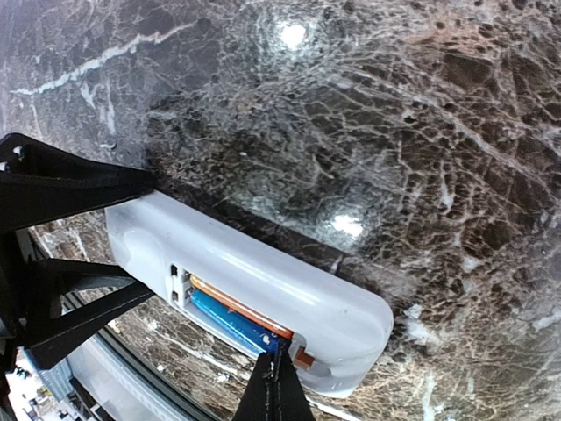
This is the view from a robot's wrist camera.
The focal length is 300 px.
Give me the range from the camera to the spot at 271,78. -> 8.4 centimetres
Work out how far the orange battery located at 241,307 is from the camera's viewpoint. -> 9.8 centimetres
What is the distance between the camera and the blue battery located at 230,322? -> 10.2 centimetres
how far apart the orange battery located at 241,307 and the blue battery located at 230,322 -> 0.9 centimetres
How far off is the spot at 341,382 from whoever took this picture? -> 8.6 centimetres
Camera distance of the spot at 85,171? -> 10.8 centimetres
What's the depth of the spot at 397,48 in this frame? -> 6.4 centimetres
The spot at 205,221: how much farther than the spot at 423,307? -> 2.0 centimetres
